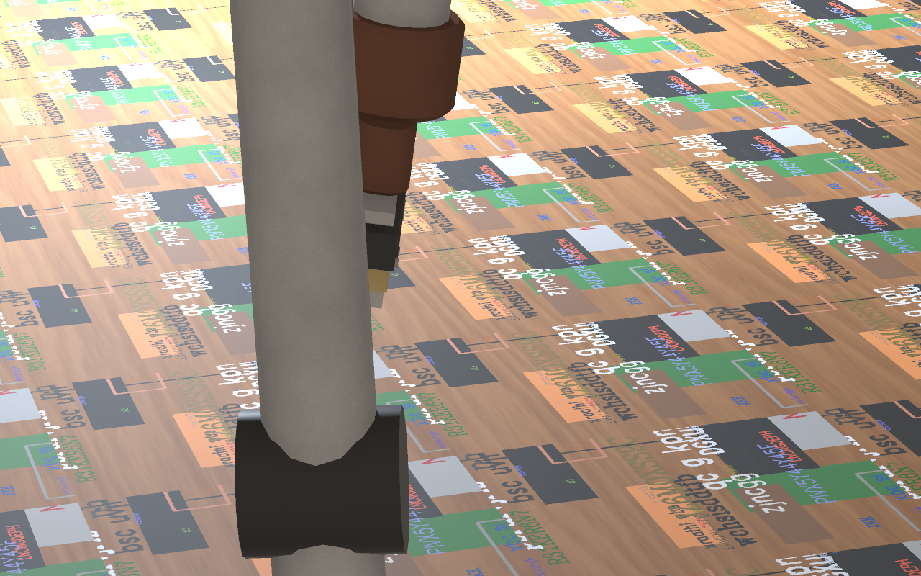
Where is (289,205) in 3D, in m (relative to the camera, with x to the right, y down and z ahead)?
(-0.063, -0.030, 1.268)

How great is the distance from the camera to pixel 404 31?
5.092 ft

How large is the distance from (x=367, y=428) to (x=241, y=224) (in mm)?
905

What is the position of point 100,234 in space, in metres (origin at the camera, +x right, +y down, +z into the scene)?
(-0.229, -0.034, 2.200)

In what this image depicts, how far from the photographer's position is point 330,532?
4.307 feet

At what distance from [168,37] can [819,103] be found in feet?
1.889

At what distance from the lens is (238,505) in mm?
1309

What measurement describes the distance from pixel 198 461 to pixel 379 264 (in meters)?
0.244

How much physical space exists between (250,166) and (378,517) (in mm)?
144

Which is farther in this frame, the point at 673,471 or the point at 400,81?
the point at 673,471

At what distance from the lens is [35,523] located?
1.696 metres

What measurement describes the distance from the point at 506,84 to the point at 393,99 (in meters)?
0.990

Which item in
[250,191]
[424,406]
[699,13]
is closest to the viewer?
[250,191]

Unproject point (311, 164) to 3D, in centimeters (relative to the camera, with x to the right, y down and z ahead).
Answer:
(-5.4, -4.5, 126.2)

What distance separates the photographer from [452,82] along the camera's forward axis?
1576 mm

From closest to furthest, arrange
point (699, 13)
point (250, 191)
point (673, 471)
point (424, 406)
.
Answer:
point (250, 191), point (673, 471), point (424, 406), point (699, 13)

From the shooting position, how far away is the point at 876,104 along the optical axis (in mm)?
2439

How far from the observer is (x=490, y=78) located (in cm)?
256.7

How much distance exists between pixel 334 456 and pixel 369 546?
39 mm

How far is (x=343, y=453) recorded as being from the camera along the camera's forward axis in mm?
1308

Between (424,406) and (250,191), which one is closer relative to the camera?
(250,191)

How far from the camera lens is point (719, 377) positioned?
1.869m

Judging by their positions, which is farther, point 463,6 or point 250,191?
point 463,6
